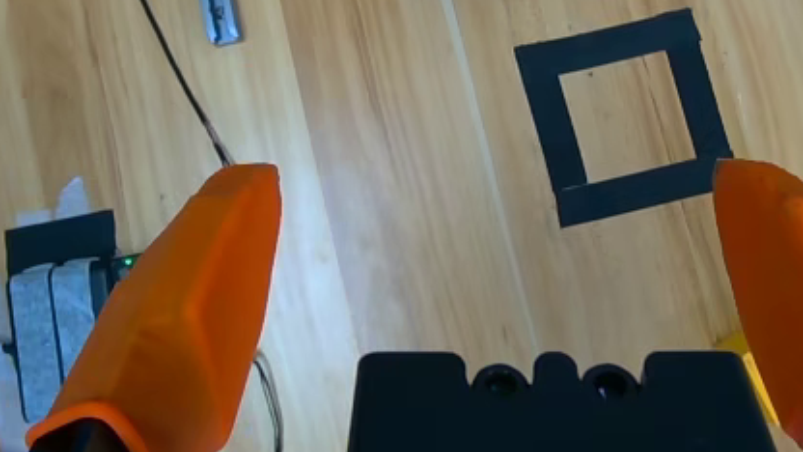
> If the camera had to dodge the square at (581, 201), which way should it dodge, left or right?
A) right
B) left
B
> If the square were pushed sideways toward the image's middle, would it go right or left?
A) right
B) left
B
